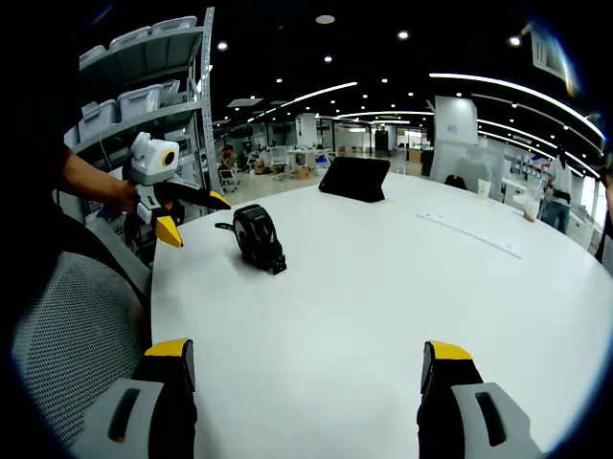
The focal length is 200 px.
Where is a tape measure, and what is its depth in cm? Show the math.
Location: (256, 235)
Endpoints: (234, 211), (284, 269)
Size in the image = √((284 - 234)² + (269 - 211)²) = 77 px
True size ≈ 11.5 cm
Distance from the camera = focal length × true size / size in the image = 200 × 11.5 / 77 = 29.9 cm
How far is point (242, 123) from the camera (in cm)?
483.1
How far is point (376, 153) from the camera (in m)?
4.880
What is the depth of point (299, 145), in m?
4.864
